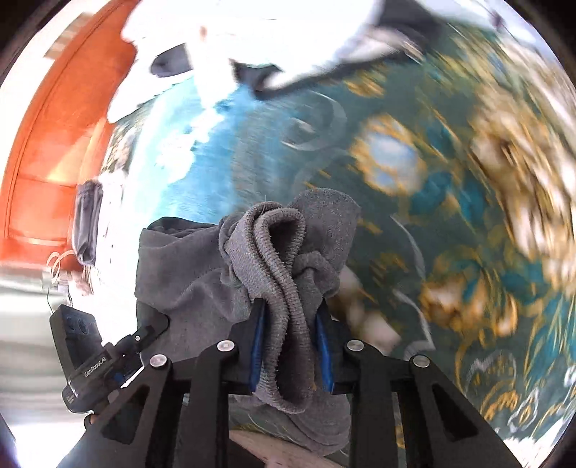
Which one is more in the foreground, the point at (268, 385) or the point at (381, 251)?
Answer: the point at (268, 385)
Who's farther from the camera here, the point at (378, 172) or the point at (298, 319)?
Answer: the point at (378, 172)
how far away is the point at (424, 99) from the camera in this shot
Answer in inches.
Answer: around 6.3in
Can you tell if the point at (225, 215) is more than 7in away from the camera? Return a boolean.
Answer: true
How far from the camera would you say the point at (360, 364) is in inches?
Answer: around 2.7in
